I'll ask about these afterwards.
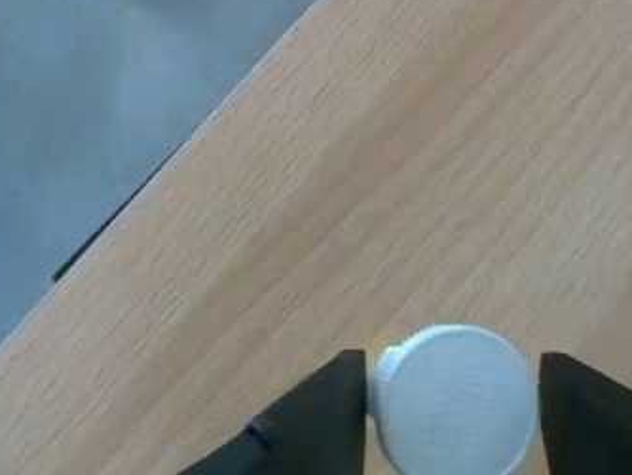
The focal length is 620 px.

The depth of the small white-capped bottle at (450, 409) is 90 mm.
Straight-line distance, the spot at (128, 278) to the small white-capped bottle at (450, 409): 104 mm.
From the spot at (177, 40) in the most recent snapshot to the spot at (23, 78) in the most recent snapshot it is 309 mm.
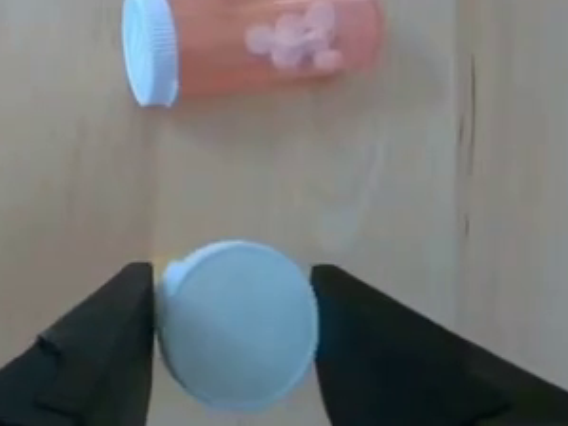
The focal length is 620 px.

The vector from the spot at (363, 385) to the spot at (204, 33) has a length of 104 mm.
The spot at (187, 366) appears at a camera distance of 92 mm.
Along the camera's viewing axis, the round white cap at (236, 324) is 94 mm out.
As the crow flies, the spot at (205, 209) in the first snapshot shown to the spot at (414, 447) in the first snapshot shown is 99 mm.
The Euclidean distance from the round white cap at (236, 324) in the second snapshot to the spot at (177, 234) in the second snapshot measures 71 mm.
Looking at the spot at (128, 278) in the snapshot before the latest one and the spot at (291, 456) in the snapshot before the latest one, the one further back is the spot at (128, 278) in the snapshot before the latest one.
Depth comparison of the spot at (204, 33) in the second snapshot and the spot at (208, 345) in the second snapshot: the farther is the spot at (204, 33) in the second snapshot.
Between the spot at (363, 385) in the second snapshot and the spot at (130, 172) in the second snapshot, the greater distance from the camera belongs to the spot at (130, 172) in the second snapshot.
